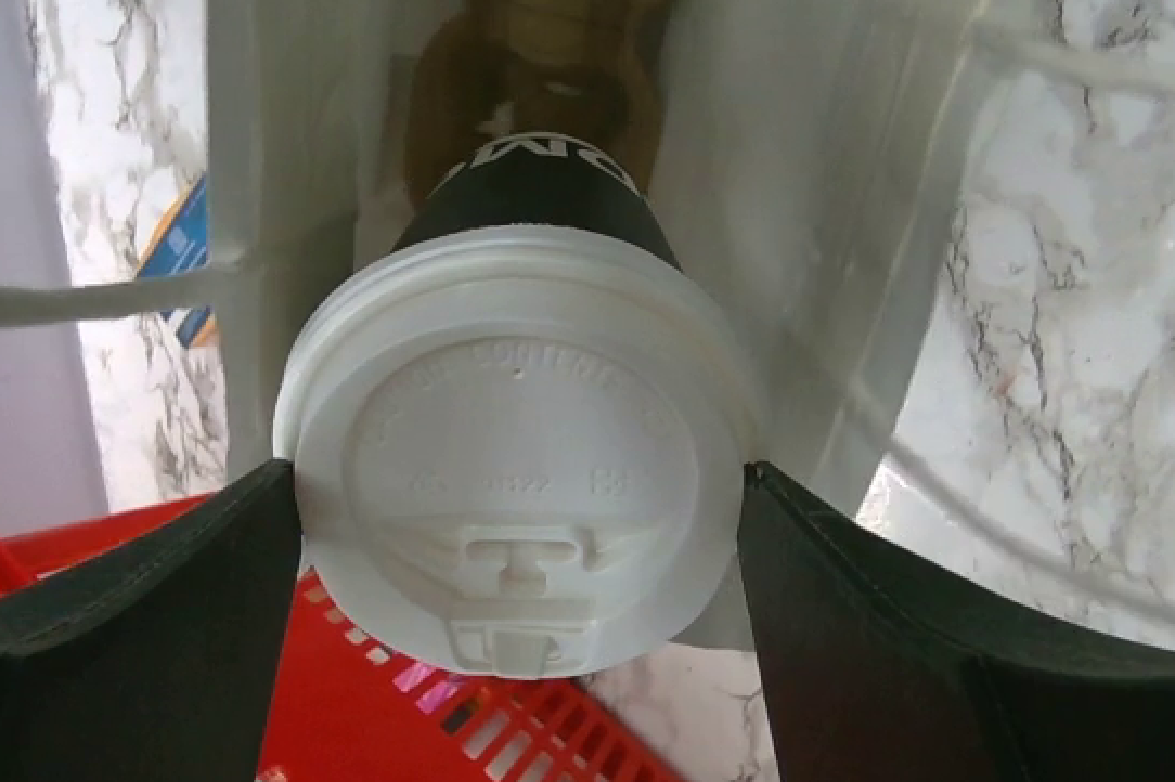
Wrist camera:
- Where the white paper bag located at 857,126 currently is, that's where the takeout coffee located at 512,429 should go; what's the move in the camera's left/right, up/down and forward/back directions? (in m) Round it.
- Right by 0.13 m, up by 0.11 m and forward by 0.21 m.
- Is the takeout coffee too wide to be grasped by fingers that can open only to 0.04 m?
- Yes.
